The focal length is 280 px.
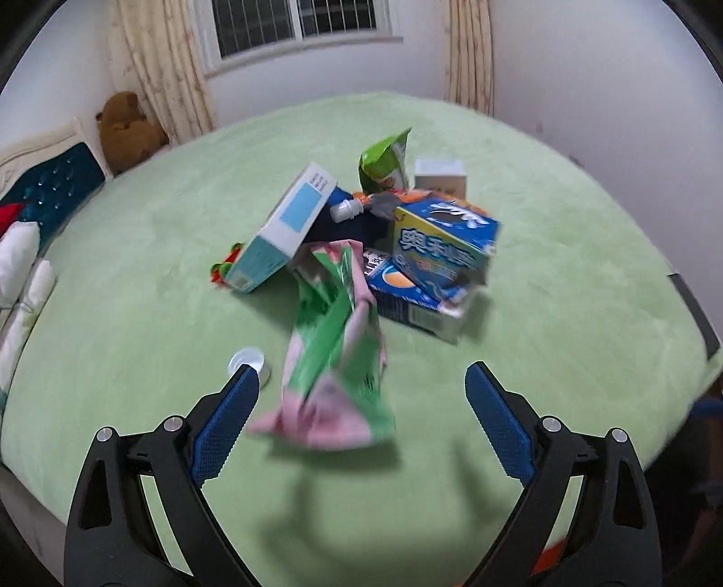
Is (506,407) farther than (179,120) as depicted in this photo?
No

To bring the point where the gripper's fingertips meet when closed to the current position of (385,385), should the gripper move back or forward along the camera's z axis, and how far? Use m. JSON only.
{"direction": "forward", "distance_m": 0.066}

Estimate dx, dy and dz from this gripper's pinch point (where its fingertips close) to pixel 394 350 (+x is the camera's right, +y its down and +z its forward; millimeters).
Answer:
(23, 9, 86)

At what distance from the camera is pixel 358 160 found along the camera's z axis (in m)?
0.50

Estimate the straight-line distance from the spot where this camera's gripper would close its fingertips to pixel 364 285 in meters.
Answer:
0.06

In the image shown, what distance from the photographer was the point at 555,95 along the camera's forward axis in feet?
3.72

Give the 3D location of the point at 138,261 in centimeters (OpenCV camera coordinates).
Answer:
(-41.6, -6.0, 38.5)

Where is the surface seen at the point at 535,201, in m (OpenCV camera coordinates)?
(0.257, -0.140, 0.348)

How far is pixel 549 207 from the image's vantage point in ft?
1.10

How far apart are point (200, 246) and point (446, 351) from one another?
373 millimetres

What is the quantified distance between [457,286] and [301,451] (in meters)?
0.16

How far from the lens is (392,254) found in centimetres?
23.5

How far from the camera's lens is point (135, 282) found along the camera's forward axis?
1.121 feet

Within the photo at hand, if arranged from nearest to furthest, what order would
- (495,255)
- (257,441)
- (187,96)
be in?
(257,441) < (495,255) < (187,96)

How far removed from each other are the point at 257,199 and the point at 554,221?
0.47 m

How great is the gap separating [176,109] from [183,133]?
0.22 metres

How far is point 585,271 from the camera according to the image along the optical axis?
243 millimetres

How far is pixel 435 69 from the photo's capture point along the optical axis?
64.15 inches

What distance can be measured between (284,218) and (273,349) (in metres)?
0.11

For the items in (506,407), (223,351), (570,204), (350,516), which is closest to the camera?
(506,407)

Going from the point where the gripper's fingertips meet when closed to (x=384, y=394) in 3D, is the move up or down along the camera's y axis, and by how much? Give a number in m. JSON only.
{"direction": "down", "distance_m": 0.037}

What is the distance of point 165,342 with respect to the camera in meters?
0.25

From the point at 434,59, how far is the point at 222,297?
236.4 cm

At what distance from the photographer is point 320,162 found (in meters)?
0.52

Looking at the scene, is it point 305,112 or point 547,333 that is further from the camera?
point 305,112

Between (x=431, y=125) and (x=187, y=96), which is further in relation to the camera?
(x=187, y=96)

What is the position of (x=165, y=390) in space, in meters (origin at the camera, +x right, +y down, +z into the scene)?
(-0.194, 0.094, 0.208)
